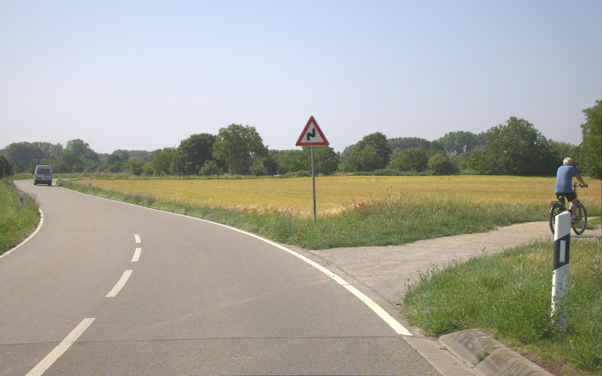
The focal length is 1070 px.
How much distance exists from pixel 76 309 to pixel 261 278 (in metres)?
3.81

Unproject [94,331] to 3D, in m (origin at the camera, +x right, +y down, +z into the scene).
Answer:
(-1.99, 1.42, 10.44)

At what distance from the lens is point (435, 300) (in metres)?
11.4

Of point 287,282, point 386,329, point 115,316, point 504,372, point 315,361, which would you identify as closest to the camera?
point 504,372

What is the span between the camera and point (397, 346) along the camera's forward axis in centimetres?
937

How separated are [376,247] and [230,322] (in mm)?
9697

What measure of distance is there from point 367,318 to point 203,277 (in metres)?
5.23

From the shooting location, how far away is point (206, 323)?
35.9 ft

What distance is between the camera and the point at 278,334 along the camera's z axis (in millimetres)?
10044

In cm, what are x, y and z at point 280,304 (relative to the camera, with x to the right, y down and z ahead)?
(-22, 137, 1229)

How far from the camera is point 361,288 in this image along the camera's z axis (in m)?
14.0

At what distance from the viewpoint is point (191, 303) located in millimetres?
12569

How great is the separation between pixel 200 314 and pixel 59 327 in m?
1.50

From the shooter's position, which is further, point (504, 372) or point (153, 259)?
point (153, 259)

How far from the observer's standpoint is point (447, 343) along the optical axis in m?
9.61

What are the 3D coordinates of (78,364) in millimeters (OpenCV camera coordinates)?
(-1779, 1445, 8662)

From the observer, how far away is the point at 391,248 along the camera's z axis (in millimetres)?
20283

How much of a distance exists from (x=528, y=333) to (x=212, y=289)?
6539 mm

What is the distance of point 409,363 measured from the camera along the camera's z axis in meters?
8.50

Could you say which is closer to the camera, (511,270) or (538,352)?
(538,352)

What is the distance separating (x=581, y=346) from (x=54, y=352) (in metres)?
4.46

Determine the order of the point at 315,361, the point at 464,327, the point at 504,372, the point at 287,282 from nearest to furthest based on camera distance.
the point at 504,372 < the point at 315,361 < the point at 464,327 < the point at 287,282

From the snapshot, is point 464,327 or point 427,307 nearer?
point 464,327
